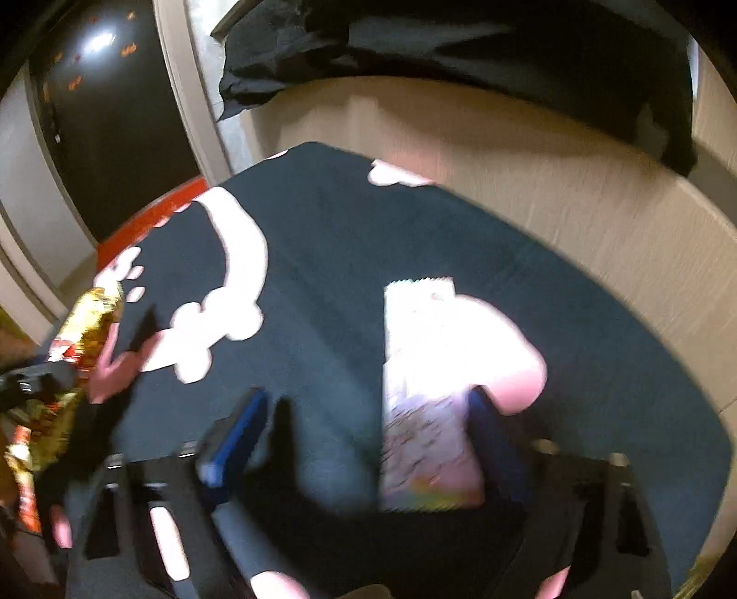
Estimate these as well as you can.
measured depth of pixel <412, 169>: 247 millimeters
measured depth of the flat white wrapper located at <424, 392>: 123 millimeters
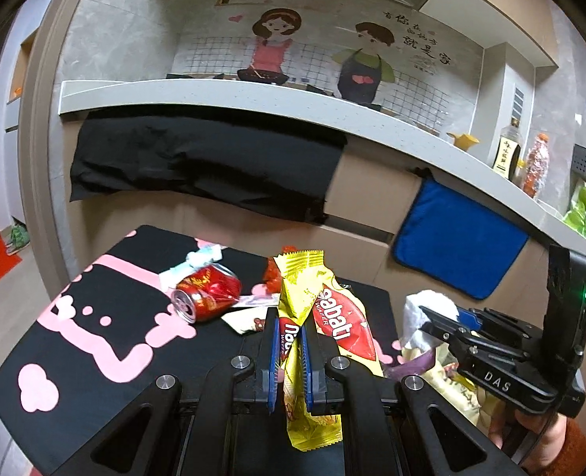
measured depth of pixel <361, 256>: 489 millimeters
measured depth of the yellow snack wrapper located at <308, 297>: 126 millimeters
